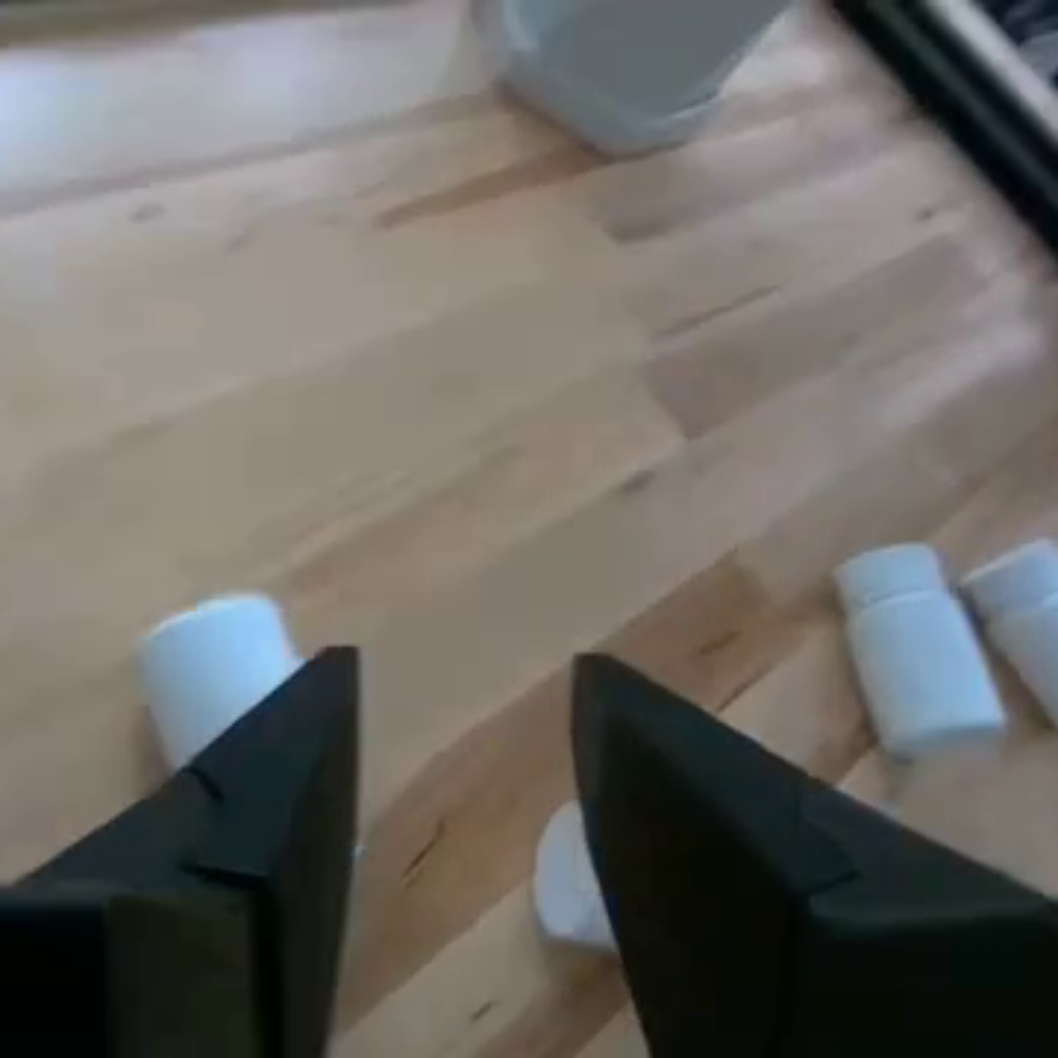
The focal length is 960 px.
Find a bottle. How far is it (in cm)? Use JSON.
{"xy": [924, 674], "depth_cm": 33.2}
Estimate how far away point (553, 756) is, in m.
0.299
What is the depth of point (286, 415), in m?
0.319
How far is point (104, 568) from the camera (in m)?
0.272
